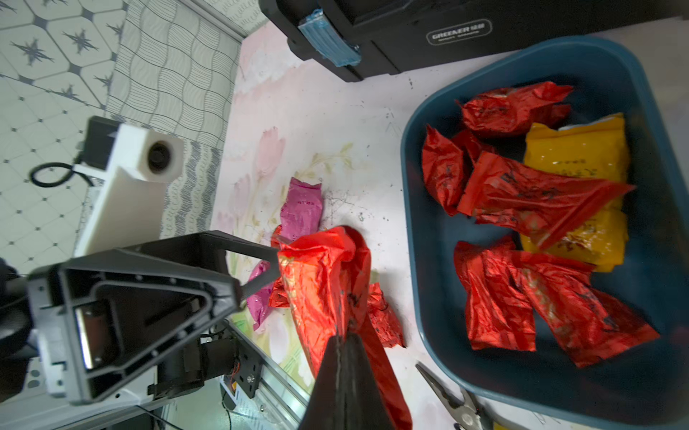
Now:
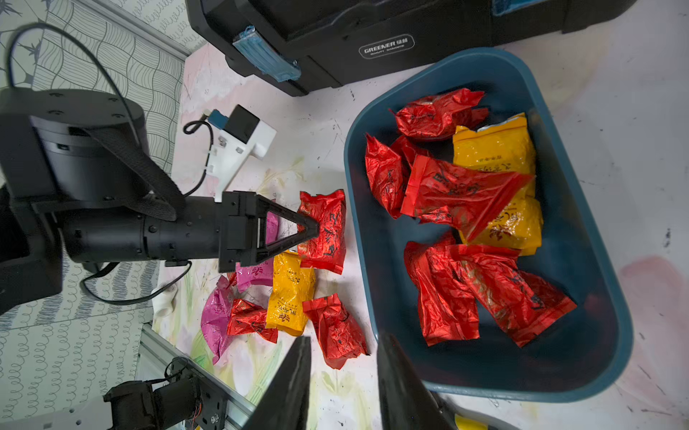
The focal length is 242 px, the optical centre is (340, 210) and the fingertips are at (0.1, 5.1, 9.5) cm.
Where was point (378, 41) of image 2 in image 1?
[450, 26]
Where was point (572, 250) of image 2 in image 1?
[662, 274]
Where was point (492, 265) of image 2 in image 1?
[559, 277]
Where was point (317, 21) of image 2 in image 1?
[388, 4]
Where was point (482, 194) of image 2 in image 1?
[561, 200]
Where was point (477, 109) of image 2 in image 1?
[558, 106]
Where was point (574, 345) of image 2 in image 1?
[650, 378]
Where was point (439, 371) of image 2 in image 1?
[482, 376]
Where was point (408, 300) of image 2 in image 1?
[454, 301]
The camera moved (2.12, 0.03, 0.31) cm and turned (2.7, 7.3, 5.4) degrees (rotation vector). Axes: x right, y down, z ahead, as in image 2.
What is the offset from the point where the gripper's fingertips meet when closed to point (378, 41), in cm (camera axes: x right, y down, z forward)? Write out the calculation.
In image 1: (450, 26)
Lens distortion: small, but non-square pixels can throw off triangulation
Depth ≈ 25.1 cm
Right of the camera ≈ 3.9 cm
Down from the camera ≈ -16.4 cm
Offset = (right, down, depth) - fingertips = (3.9, -16.4, 25.1) - (0.1, 5.1, 9.5) = (3.8, -21.5, 15.6) cm
Between the fingers? no
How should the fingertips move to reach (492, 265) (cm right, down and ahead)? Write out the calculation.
In image 1: (559, 277)
Lens distortion: small
Corrected for the turn = (559, 277) rotated by (-2.7, -7.3, -5.4) degrees = (516, 264)
Shift in x = 516 - 492 = 24 px
Pixels from centre = 516 - 340 = 176 px
Depth = (focal length × move right - pixels from centre × move ahead) / shift = (242 × 2.12 - 176 × 0.31) / 24 = (513.04 - 54.56) / 24 = 458.48 / 24 = 19.1 cm
Right of the camera ≈ 12.1 cm
Down from the camera ≈ 4.1 cm
Offset = (right, down, depth) - fingertips = (12.1, 4.1, 19.1) - (0.1, 5.1, 9.5) = (12.0, -1.0, 9.6) cm
Between the fingers? no
